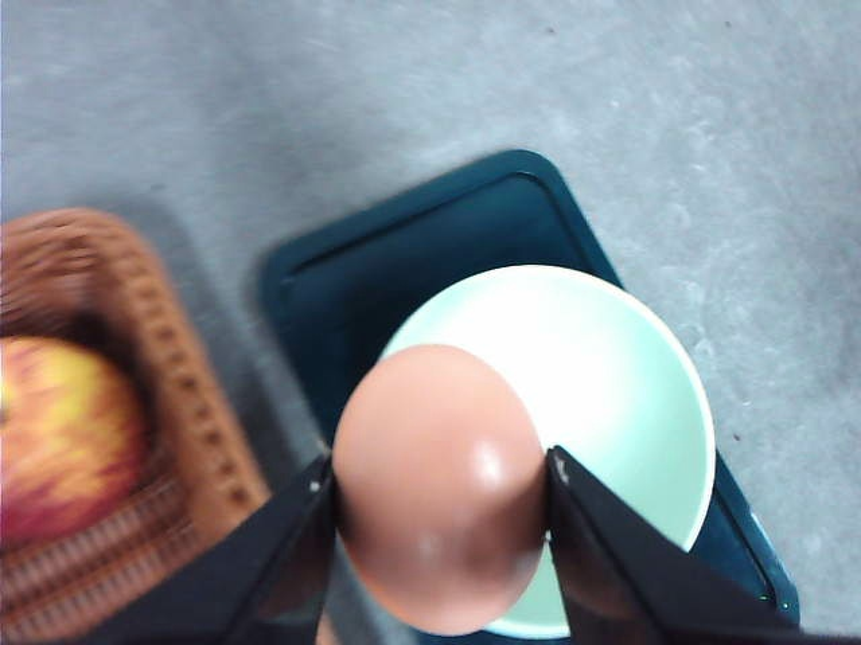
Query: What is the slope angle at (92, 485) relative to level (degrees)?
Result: 71°
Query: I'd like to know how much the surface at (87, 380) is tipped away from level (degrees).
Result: 65°
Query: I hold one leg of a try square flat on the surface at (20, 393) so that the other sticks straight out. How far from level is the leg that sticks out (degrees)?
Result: 75°
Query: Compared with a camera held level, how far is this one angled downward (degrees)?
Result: 76°
